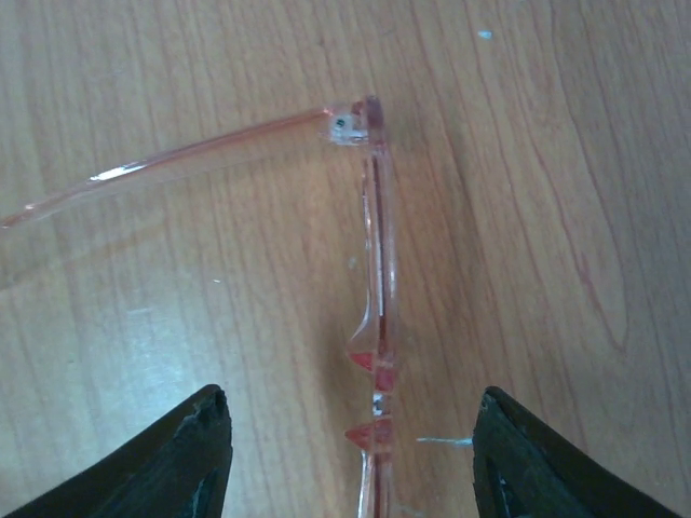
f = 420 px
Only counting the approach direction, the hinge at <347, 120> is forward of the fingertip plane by 72mm.
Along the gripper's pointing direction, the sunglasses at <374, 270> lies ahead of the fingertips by 47mm.
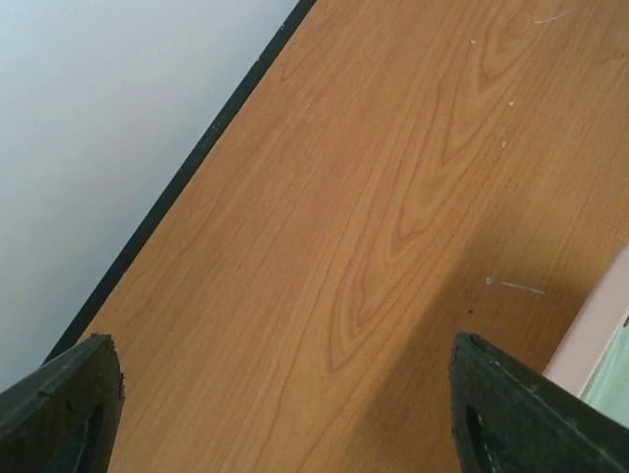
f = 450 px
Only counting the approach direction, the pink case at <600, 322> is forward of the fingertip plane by 80mm.
